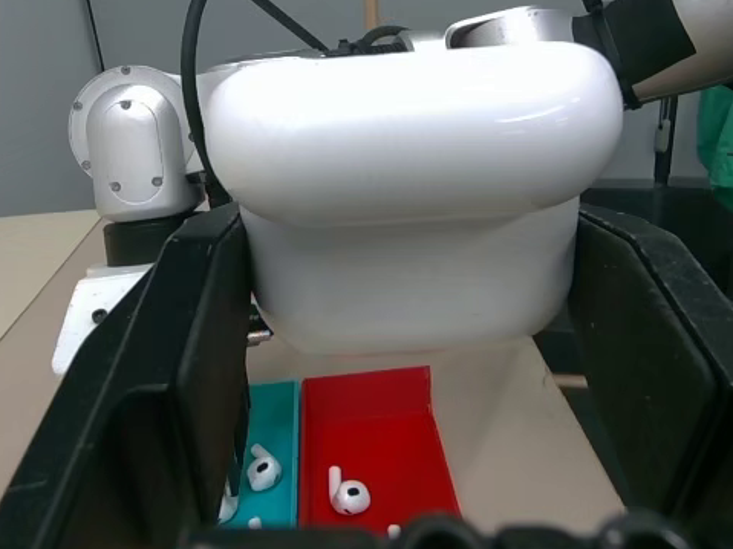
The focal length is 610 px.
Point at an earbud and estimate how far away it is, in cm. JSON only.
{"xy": [349, 494], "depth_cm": 28.3}
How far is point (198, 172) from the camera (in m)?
0.283
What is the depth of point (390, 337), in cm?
9.1
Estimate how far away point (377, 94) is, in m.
0.071
